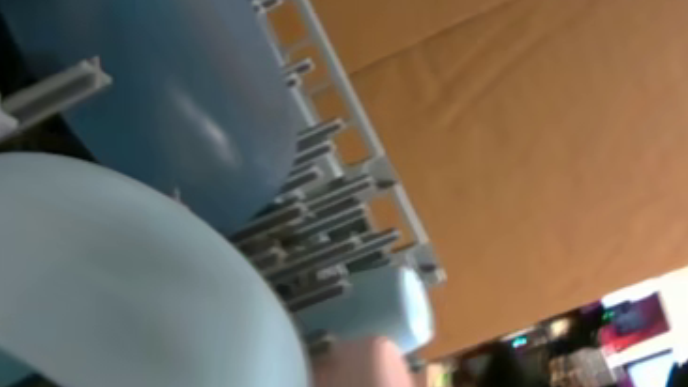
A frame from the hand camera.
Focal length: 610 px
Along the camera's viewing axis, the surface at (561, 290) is 79.0 centimeters out.
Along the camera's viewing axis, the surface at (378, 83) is 70.4 centimeters out.
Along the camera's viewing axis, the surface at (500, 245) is 77.2 centimeters out.
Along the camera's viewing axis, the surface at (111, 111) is 23.4 centimeters out.
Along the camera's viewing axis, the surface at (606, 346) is 219.9 centimeters out.
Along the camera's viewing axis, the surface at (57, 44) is 22.6 centimeters out.
